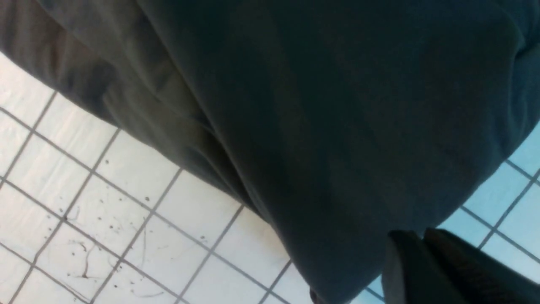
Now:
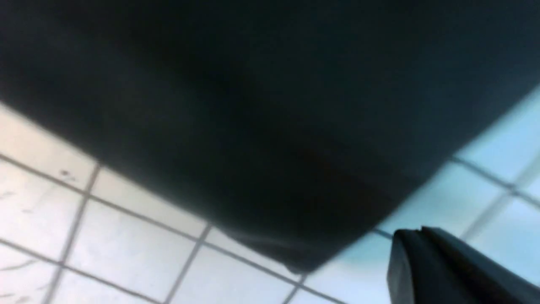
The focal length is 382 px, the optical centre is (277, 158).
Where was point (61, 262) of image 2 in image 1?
[180, 295]
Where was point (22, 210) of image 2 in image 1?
[169, 257]
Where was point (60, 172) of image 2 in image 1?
[199, 236]
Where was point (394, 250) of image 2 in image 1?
on the gripper
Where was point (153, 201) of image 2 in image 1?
[246, 259]
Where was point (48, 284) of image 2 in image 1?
out of view
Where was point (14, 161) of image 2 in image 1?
[176, 227]
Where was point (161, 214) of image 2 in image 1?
[249, 268]
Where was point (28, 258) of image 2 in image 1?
[160, 289]
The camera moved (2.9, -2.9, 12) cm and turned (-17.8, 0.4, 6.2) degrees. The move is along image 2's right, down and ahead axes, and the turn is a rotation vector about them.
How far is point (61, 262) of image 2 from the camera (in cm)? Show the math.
Match in image 1: (180, 295)
Lens distortion: small
Corrected for the turn = (180, 295) rotated by (17.8, -0.4, -6.2) degrees = (191, 180)
Shift in x = 191 - 61 = 130 px
Pixels from centre = 191 - 277 = -86 px
Depth = (focal length * move right - pixels from centre * move ahead) / shift = (382 * 2.9 - (-86) * 12) / 130 = (1107.8 - (-1032)) / 130 = 2139.8 / 130 = 16.5 cm
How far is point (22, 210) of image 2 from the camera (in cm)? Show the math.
Match in image 1: (169, 257)
Lens distortion: small
Corrected for the turn = (169, 257) rotated by (17.8, -0.4, -6.2) degrees = (175, 147)
Shift in x = 175 - 22 = 153 px
Pixels from centre = 175 - 277 = -102 px
Depth = (focal length * move right - pixels from centre * move ahead) / shift = (382 * 2.9 - (-102) * 12) / 153 = (1107.8 - (-1224)) / 153 = 2331.8 / 153 = 15.2 cm
